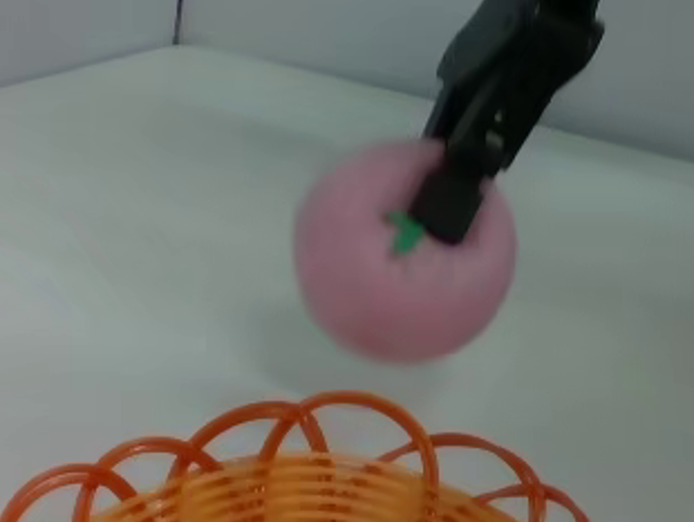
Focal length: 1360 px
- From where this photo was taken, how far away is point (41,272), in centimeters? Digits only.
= 50.5
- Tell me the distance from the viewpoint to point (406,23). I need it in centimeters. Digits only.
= 84.6
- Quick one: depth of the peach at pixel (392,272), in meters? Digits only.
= 0.415
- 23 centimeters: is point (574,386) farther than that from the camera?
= Yes.
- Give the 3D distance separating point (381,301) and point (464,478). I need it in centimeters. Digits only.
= 5.9
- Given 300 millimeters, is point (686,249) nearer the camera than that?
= No.
